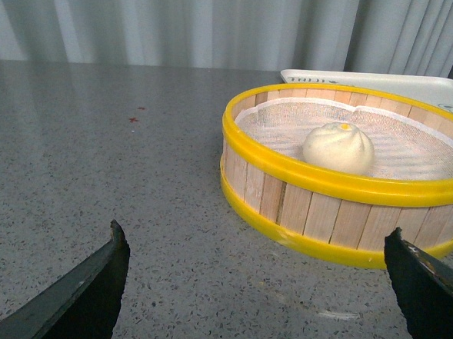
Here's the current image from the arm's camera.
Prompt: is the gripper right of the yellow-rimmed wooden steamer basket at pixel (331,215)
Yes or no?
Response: No.

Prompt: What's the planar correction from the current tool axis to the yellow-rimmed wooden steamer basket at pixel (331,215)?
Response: 5.8 centimeters to the right; 4.6 centimeters down.

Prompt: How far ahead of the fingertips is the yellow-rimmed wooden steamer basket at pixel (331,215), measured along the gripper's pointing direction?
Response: 7.9 centimeters.

